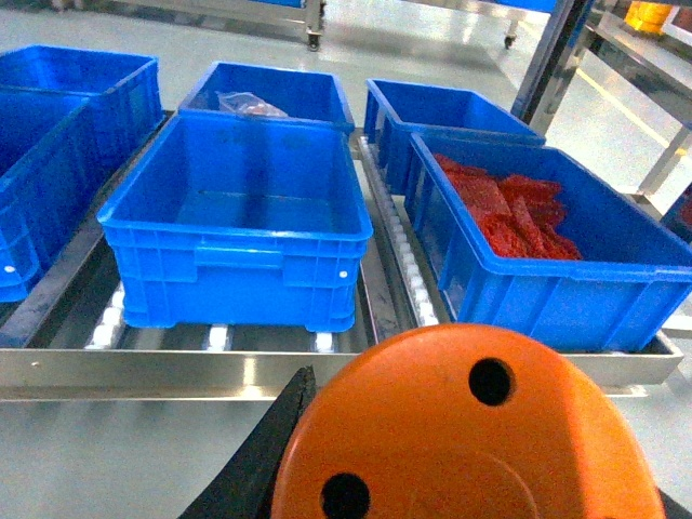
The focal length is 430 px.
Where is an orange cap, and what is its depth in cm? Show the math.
Location: (466, 434)
Edges: (300, 421), (625, 421)
Span in pixels = 625 - 300 = 325 px
Actual span ~ 5.3 cm
Distance from the camera = focal length * actual span / span in pixels = 430 * 5.3 / 325 = 7.0 cm
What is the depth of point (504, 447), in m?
0.067
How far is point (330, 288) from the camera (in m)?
0.571
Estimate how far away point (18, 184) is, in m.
0.550
